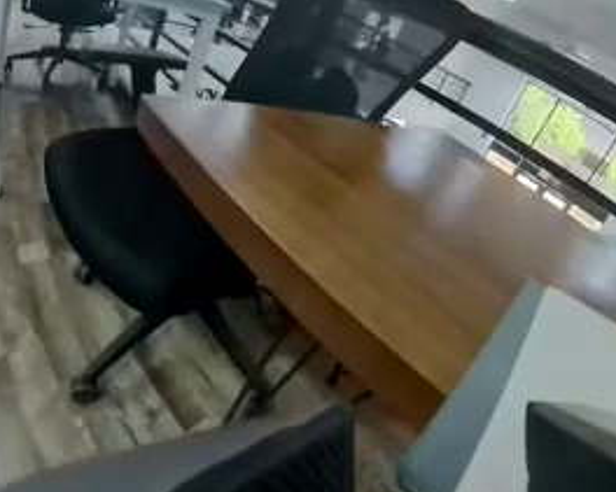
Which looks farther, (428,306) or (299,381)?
(299,381)

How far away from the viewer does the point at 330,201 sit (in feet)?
0.80

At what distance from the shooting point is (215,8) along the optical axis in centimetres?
114.0

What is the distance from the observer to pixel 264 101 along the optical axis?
850mm

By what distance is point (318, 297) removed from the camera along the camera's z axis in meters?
0.17

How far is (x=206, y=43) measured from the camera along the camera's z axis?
1226mm

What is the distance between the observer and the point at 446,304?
18.5cm

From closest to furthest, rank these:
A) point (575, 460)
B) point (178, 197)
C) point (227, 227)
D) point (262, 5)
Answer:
point (575, 460)
point (227, 227)
point (178, 197)
point (262, 5)

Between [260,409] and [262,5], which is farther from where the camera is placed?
[262,5]

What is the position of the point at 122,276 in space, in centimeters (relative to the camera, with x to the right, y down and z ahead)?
(-27.8, 4.5, 53.7)

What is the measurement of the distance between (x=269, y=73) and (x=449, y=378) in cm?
86.6

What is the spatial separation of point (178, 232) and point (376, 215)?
1.454 feet

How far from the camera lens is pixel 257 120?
329mm

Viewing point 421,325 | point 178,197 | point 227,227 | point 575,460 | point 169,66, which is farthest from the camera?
point 169,66

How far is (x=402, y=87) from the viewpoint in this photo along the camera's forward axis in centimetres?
67.9

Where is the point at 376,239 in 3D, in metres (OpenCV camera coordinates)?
(0.043, -0.004, 0.220)

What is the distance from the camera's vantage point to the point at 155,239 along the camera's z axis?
1.894 ft

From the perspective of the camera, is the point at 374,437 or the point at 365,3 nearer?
the point at 365,3

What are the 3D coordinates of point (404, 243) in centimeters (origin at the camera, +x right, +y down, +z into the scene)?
(6.3, -0.1, 22.7)

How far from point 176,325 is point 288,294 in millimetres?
917

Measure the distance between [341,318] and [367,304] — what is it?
14mm

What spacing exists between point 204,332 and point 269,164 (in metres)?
0.85

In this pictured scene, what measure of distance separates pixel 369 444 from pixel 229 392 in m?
0.38
